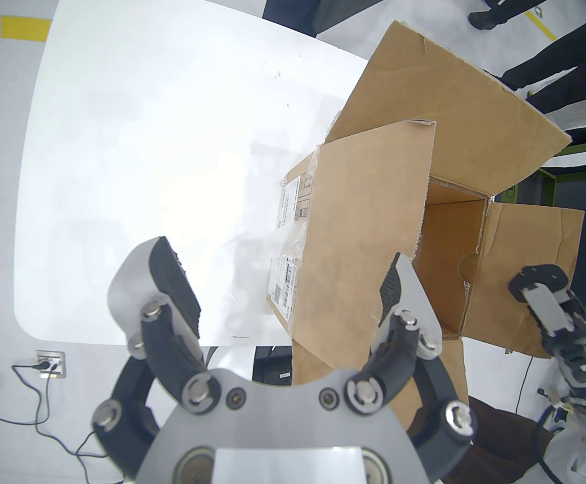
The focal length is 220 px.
Q: does the spot at pixel (445, 243) sit closer to the lens than the spot at pixel (56, 169) does
A: no
Q: Determine whether the spot at pixel (371, 261) is positioned at a distance of less than 41 cm from the camera.
A: yes
Q: Next, the distance between the spot at pixel (371, 261) and the spot at pixel (295, 62). Round it.
A: about 42 cm
Q: From the viewpoint of this shot, is the spot at pixel (295, 62) under 20 cm away?
A: no
Q: Who's farther from the camera here, the spot at pixel (435, 348) or the spot at pixel (328, 105)?
A: the spot at pixel (328, 105)
Q: distance between the spot at pixel (56, 169) and the spot at pixel (328, 105)? Round it.
A: about 47 cm
Q: Camera-to-spot at pixel (149, 81) range? Round it.
A: about 33 cm
